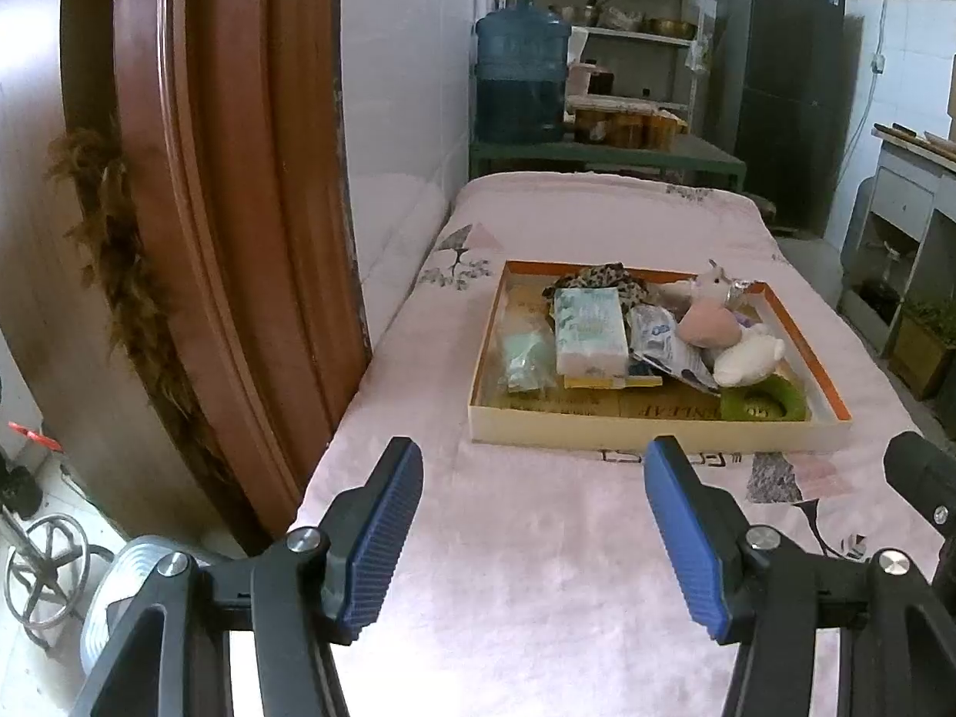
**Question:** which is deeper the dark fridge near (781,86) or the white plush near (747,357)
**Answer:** The dark fridge is the farther one.

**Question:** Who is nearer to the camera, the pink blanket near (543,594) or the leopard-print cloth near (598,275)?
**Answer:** The pink blanket, I think.

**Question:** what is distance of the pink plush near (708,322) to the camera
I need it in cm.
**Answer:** The camera is 34.9 centimetres from the pink plush near (708,322).

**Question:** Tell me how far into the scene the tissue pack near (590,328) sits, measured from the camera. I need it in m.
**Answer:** It's 0.355 metres away.

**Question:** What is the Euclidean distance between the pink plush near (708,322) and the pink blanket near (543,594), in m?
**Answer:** Somewhere around 0.231 metres.

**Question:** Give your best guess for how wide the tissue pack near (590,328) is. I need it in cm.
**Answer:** Something like 5.3 centimetres.

